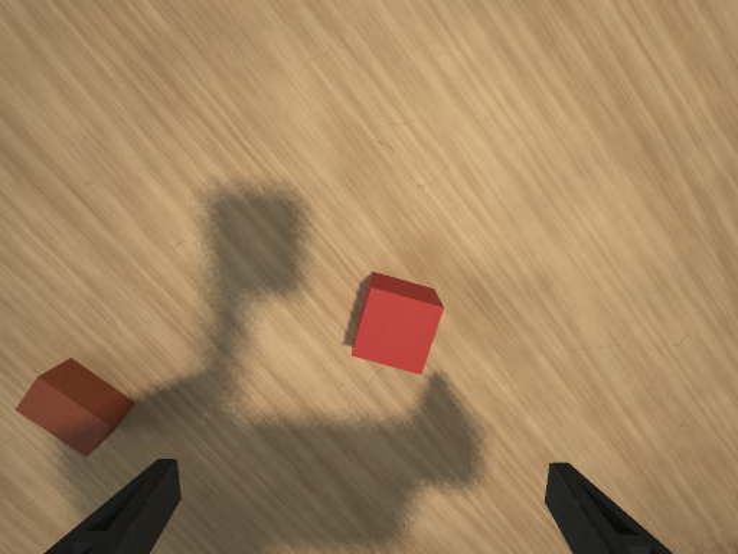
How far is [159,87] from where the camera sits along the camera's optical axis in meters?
0.224

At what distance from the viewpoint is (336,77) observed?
221mm

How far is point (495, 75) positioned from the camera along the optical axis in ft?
0.719

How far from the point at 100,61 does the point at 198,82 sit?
0.175ft

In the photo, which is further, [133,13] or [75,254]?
[75,254]

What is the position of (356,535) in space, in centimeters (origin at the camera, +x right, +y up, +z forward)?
(-0.9, -18.0, 28.7)

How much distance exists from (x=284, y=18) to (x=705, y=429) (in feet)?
1.146

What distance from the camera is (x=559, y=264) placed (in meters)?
0.241

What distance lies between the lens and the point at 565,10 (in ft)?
0.694

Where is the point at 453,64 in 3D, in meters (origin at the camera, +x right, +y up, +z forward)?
(0.045, 0.112, 0.218)

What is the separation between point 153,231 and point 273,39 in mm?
127

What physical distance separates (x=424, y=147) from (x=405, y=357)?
0.114 metres

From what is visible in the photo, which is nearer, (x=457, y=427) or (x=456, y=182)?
(x=456, y=182)

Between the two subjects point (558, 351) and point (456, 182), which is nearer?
point (456, 182)

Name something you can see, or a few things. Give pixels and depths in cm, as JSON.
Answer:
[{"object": "block", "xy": [397, 323], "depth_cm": 21.1}]

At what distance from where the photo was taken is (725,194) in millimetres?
230

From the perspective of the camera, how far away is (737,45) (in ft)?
0.699

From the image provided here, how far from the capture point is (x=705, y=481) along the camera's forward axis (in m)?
0.270
